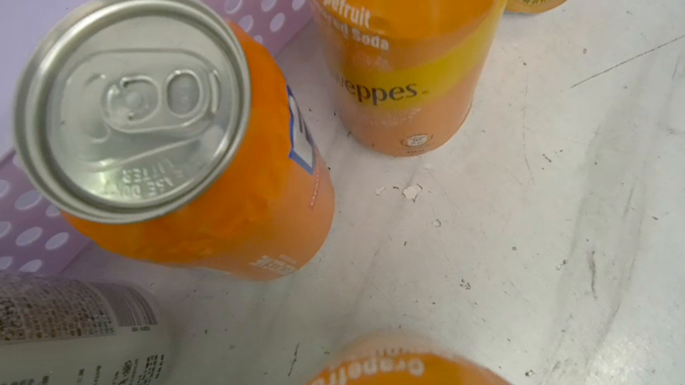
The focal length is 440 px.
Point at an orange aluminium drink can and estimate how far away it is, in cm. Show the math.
Pixel: (163, 139)
Endpoints: (109, 250), (252, 39)
Span in pixels = √((252 - 109)² + (250 - 39)²) = 255 px
True span ≈ 5.6 cm
Depth = focal length × true span / span in pixels = 440 × 5.6 / 255 = 9.7 cm
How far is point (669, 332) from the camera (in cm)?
19.3
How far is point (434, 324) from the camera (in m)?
0.20
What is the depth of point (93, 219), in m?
0.09
